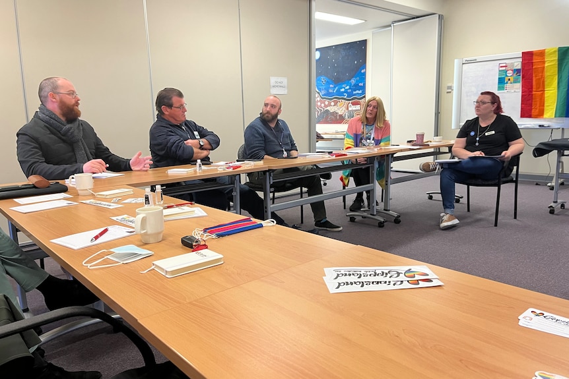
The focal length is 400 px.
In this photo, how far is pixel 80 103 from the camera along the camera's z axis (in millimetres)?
3719

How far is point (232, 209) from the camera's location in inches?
145

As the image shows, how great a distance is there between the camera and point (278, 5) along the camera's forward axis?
16.6 ft

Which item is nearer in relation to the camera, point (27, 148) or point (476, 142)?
point (27, 148)

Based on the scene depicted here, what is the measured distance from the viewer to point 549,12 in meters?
5.82

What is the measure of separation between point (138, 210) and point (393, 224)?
3.16 m

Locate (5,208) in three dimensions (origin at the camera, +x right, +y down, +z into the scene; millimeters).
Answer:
(-1252, 86, 1808)

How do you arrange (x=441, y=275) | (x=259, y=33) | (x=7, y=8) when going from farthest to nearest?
(x=259, y=33) → (x=7, y=8) → (x=441, y=275)

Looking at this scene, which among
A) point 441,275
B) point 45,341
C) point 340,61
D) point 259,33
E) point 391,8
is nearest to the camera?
point 441,275

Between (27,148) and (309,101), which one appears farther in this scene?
(309,101)

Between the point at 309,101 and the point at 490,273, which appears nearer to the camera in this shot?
the point at 490,273

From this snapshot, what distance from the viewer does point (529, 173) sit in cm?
632

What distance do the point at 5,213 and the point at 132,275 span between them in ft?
3.69

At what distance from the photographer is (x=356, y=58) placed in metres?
8.51

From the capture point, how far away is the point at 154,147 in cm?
320

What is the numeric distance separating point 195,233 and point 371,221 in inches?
119

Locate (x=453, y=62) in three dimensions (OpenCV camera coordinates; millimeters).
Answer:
(2932, -2195, 6973)

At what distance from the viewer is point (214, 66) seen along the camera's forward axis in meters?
4.57

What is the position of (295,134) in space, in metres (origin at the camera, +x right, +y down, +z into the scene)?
(0.15, -0.75, 5.44)

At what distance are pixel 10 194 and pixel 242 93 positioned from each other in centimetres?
315

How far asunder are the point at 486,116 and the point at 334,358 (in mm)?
3931

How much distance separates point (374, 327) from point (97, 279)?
0.67m

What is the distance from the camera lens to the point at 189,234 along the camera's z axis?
1.35 meters
